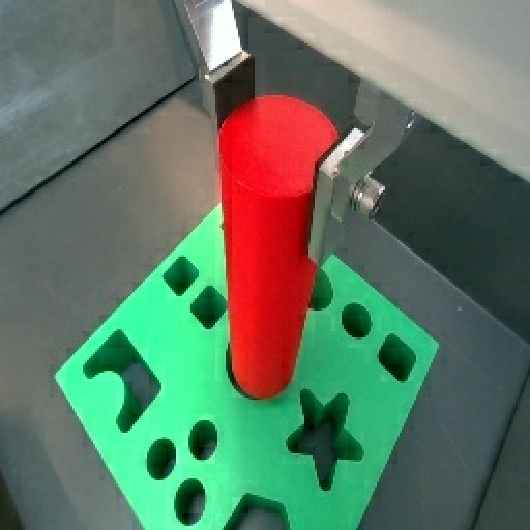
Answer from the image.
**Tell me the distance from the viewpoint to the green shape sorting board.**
Approximately 305 millimetres.

